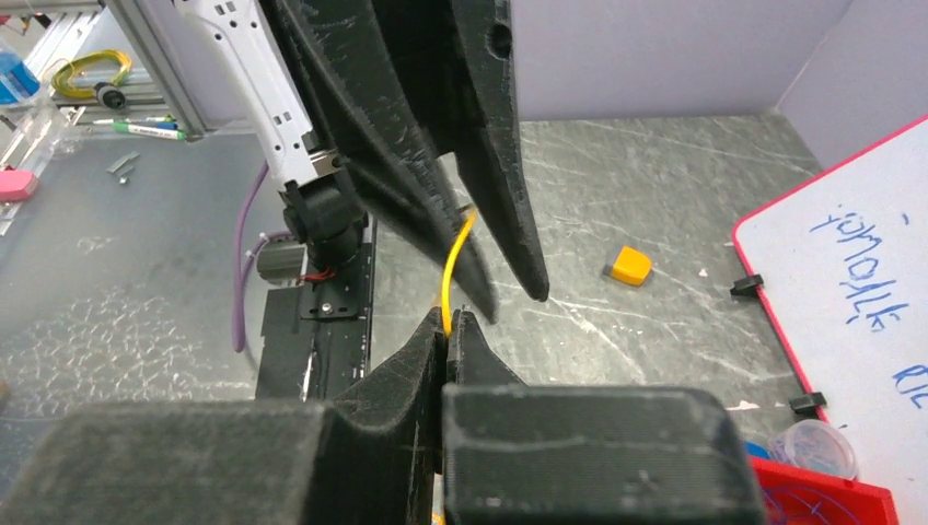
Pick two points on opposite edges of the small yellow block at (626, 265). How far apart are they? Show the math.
Real size ≈ 4.8 cm
Edges: (612, 258), (646, 275)
Size in pixels = sqrt((646 - 612)^2 + (275 - 258)^2) = 38 px
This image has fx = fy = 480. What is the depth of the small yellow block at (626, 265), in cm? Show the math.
Depth = focal length * real size / size in pixels = 480 * 4.8 / 38 = 60.6 cm
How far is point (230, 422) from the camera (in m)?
0.032
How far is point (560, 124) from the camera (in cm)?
80.2
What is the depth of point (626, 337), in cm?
57.0
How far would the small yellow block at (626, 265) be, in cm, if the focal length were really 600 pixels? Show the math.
Depth = focal length * real size / size in pixels = 600 * 4.8 / 38 = 75.8 cm
